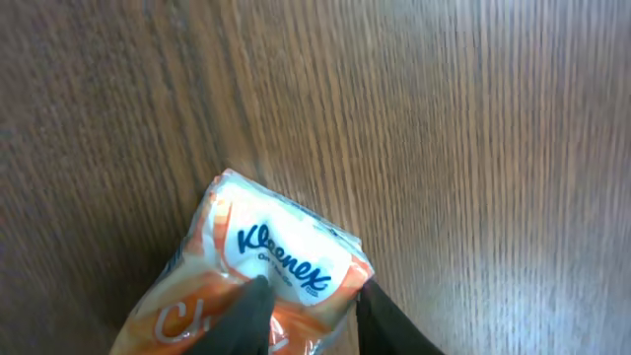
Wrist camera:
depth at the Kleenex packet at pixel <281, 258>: 8.5 cm
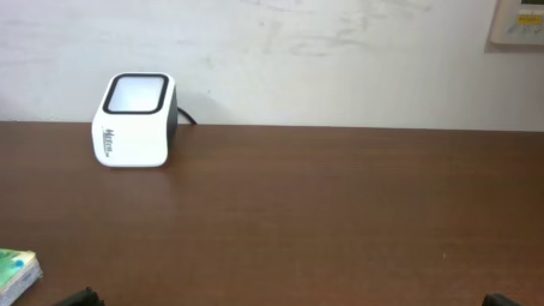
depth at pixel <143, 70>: 59.5 cm
